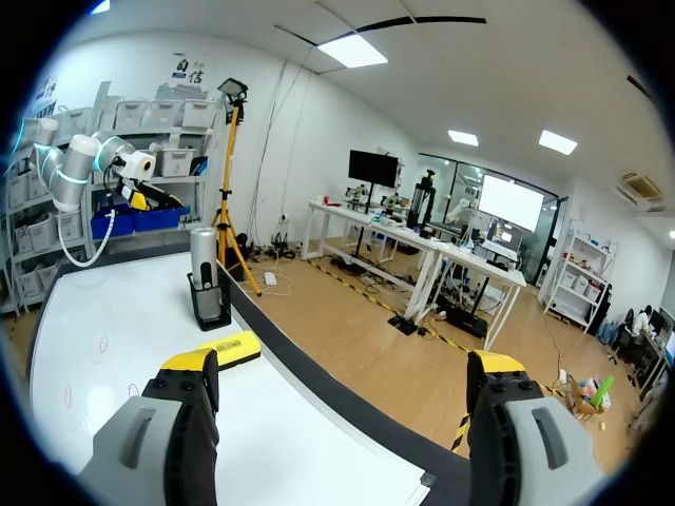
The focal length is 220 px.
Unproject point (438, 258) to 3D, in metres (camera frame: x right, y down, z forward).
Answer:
(0.778, 0.008, 1.703)

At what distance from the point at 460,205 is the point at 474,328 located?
1569 millimetres

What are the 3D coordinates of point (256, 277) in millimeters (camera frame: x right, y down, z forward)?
(-873, 202, 2133)

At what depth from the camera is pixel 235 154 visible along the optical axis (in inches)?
85.30

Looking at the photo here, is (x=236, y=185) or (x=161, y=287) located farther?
(x=236, y=185)

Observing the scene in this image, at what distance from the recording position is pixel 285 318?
1.658 m

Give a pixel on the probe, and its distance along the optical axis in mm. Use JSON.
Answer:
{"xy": [203, 260], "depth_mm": 331}

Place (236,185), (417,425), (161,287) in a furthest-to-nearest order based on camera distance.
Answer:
(236,185) → (417,425) → (161,287)

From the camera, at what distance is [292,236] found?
10.637ft

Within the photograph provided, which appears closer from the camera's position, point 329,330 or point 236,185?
point 329,330

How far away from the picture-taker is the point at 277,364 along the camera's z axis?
0.343m

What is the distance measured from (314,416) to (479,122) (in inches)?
164.19

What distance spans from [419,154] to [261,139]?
4553 mm

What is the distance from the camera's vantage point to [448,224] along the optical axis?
295.3 centimetres

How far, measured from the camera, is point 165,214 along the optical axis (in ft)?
4.439

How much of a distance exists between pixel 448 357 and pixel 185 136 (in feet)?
9.480

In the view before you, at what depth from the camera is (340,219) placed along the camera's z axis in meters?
3.825

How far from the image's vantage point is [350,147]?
3.475 m
